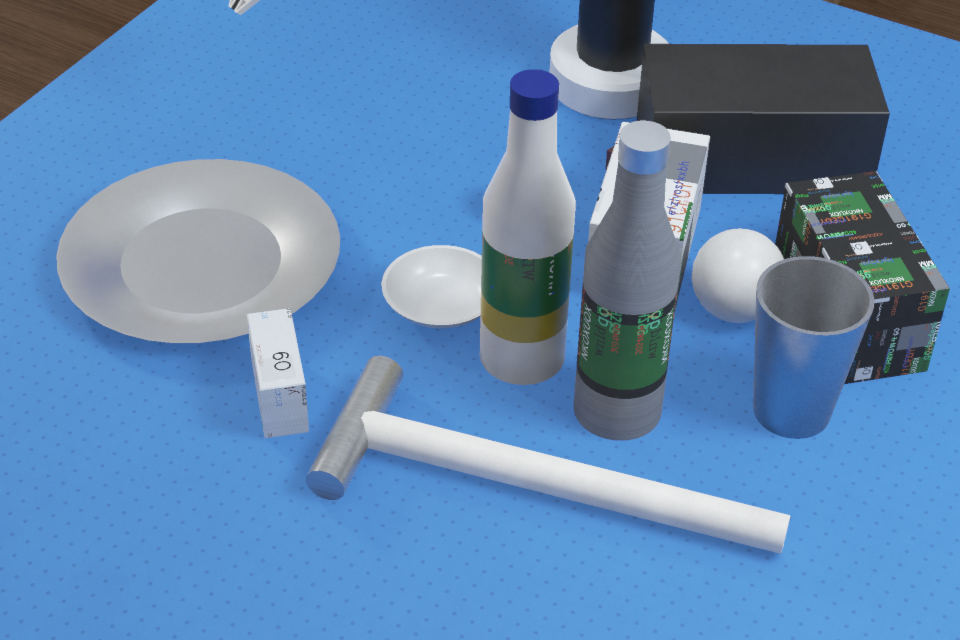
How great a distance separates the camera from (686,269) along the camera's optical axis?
1.271m

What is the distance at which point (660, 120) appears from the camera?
1.285 meters

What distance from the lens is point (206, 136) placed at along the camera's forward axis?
4.525 feet

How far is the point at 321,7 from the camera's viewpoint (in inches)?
59.78

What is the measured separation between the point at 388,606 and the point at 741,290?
0.338 meters

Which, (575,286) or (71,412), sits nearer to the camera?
(71,412)

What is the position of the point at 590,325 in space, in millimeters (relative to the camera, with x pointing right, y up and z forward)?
(70, -4, 1089)

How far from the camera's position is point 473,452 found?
1102mm

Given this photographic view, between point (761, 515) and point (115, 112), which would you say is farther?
point (115, 112)

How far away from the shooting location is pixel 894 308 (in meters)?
1.143

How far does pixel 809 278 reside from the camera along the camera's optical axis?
1128mm

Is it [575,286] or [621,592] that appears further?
[575,286]

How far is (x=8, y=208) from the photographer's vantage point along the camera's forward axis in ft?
4.297

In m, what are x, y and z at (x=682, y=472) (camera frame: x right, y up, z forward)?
(0.133, -0.100, 1.124)

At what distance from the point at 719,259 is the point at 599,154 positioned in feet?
0.701

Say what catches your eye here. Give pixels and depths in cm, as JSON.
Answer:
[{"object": "bottle", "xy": [527, 242], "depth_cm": 109.2}, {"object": "bowl", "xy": [435, 286], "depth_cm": 124.7}]

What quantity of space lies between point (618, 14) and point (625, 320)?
0.376 m

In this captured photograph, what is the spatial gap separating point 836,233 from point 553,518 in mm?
285
